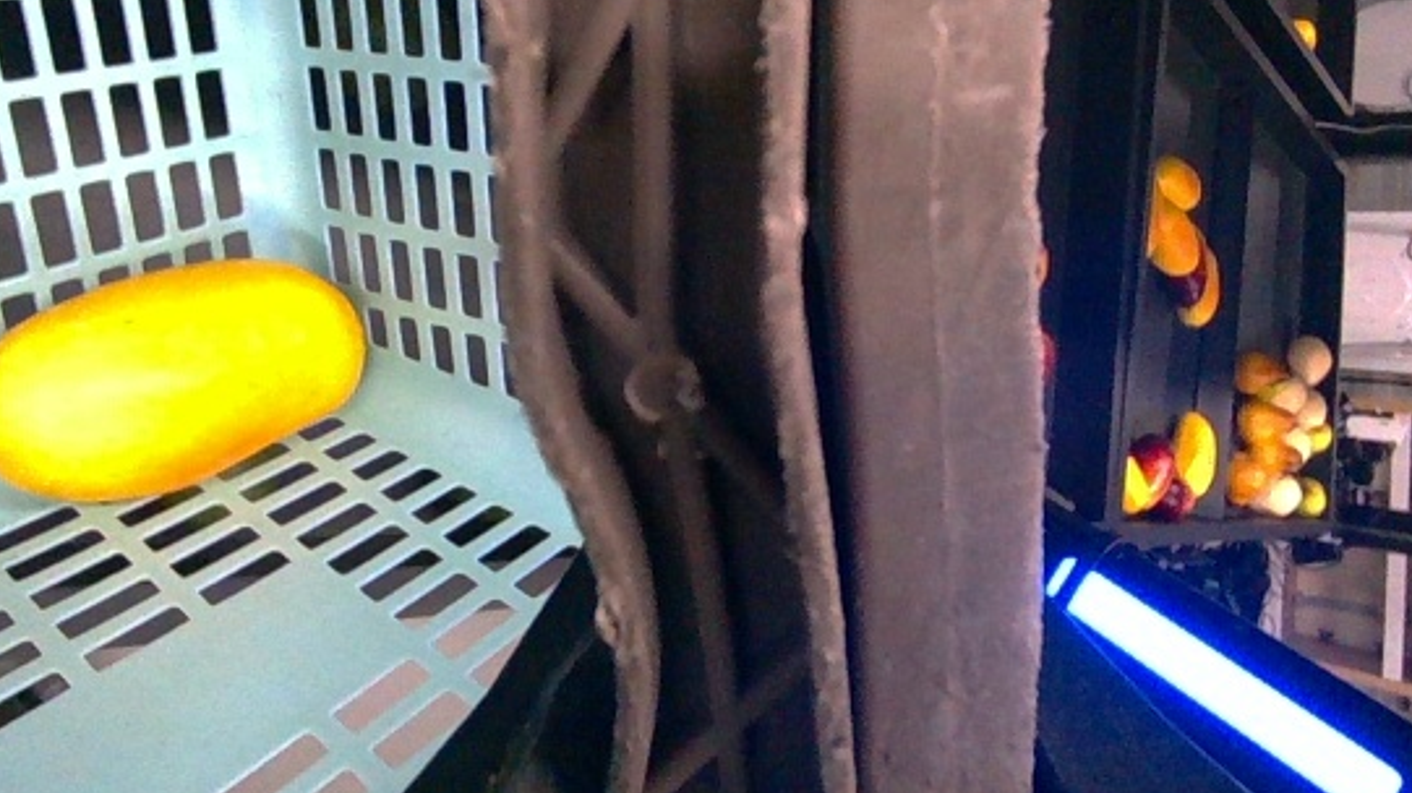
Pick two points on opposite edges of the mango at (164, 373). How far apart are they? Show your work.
True size ~ 6.2 cm
Edges: (140, 274), (192, 484)
Apparent size = sqrt((192 - 140)**2 + (484 - 274)**2) = 216 px
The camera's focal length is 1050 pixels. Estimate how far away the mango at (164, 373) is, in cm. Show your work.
Depth = focal length * true size / apparent size = 1050 * 6.2 / 216 = 30.1 cm
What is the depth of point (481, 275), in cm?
30.8
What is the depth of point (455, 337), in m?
0.326
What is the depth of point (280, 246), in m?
0.352
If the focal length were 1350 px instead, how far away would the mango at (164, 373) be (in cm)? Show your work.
Depth = focal length * true size / apparent size = 1350 * 6.2 / 216 = 38.8 cm
